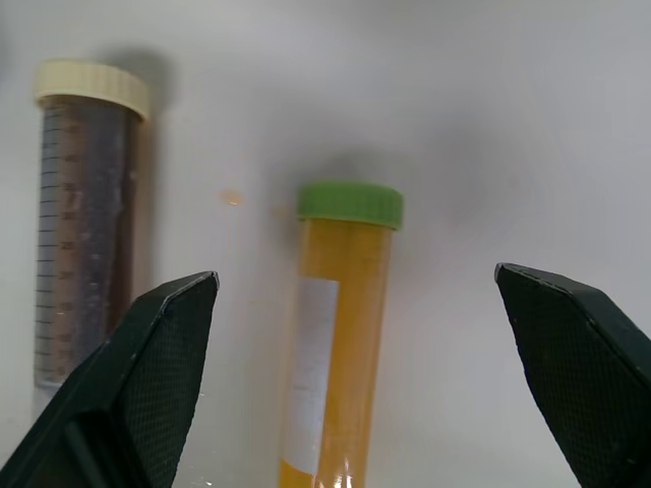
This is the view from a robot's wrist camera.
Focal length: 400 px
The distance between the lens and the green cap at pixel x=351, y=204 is 12 cm.
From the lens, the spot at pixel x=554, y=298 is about 8 cm away.
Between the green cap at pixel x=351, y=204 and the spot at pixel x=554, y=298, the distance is 6 cm.
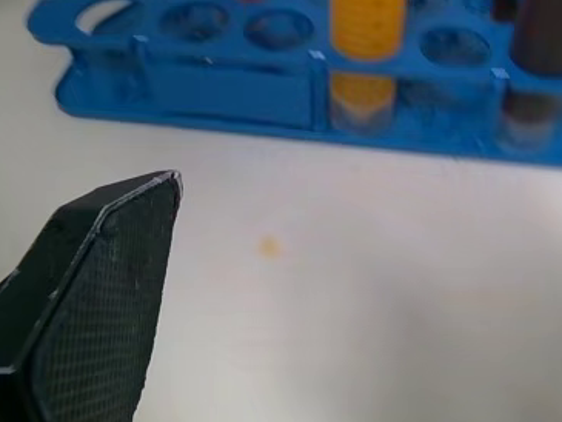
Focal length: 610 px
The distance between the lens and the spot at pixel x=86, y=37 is 25 cm.
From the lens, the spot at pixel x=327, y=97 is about 25 cm away.
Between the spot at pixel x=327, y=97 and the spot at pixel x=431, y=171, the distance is 5 cm.
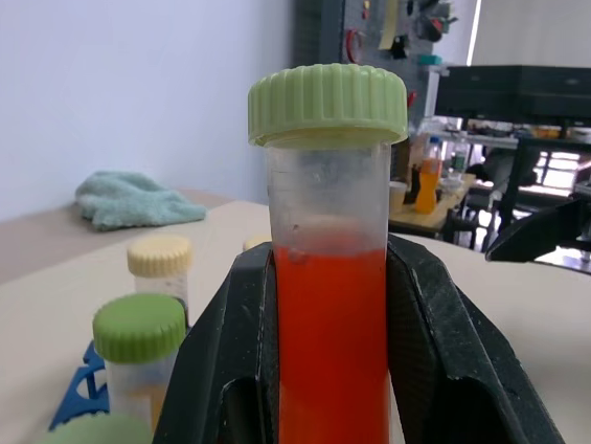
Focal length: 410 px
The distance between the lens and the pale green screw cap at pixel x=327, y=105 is 7 cm.
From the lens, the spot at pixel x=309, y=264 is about 8 cm away.
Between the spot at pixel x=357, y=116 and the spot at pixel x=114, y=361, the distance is 13 cm.
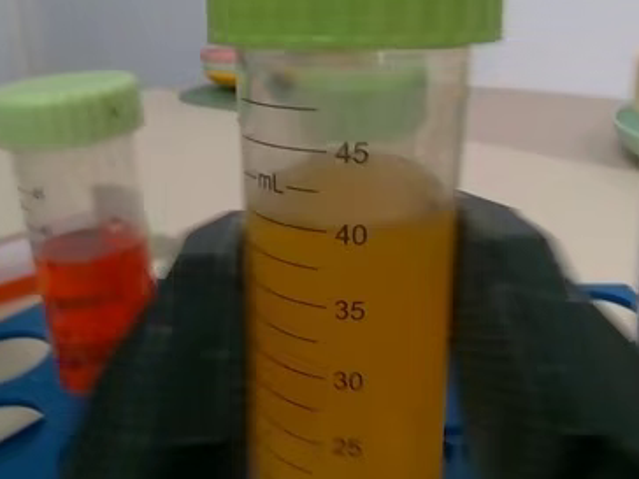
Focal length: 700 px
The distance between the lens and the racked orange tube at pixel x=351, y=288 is 8 cm.
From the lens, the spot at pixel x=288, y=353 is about 8 cm away.
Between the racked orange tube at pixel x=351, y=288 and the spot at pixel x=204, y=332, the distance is 2 cm.
